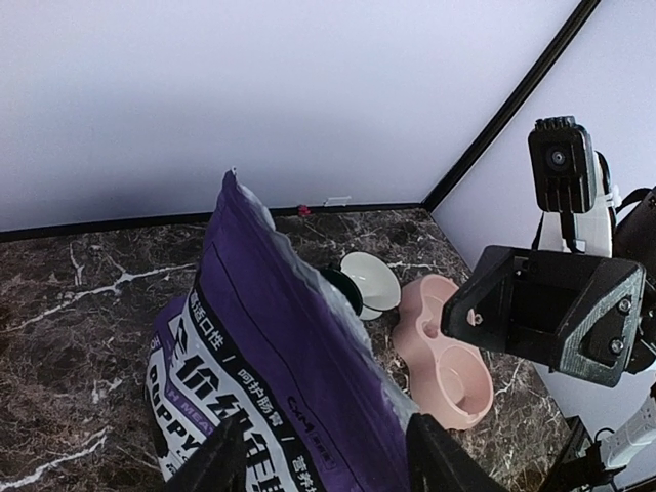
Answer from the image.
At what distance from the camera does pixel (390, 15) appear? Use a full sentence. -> Relative to the camera, pixel (390, 15) sits at a depth of 0.427 m.
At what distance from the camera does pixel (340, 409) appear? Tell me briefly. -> Judging by eye, pixel (340, 409) is 0.135 m from the camera.
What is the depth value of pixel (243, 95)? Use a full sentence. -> The distance between the camera and pixel (243, 95) comes out to 0.439 m.
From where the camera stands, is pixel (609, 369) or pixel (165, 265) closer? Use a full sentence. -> In the comparison between pixel (609, 369) and pixel (165, 265), the closer to the camera is pixel (609, 369).
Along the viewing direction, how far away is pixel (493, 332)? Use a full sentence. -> The distance between the camera and pixel (493, 332) comes out to 0.186 m.
